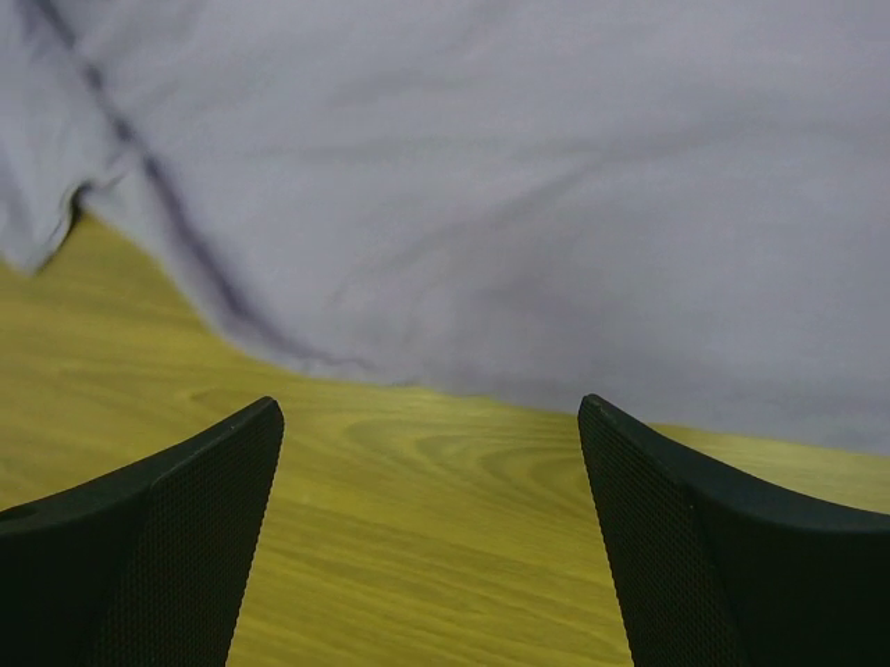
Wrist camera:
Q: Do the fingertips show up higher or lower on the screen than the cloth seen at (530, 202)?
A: Lower.
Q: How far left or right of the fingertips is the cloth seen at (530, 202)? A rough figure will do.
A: Right: 0.04m.
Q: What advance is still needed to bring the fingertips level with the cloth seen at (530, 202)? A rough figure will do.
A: Roughly 0.09m.
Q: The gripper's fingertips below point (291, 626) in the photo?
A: No.
